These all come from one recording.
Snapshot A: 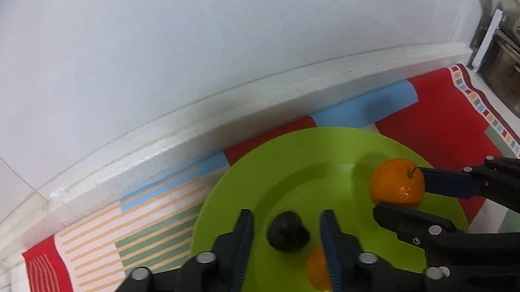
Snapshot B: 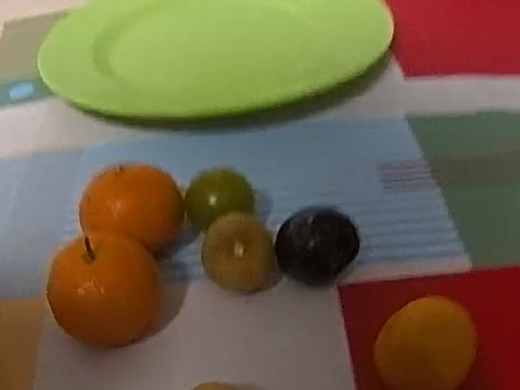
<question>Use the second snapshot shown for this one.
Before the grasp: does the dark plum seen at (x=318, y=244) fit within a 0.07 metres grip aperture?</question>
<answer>yep</answer>
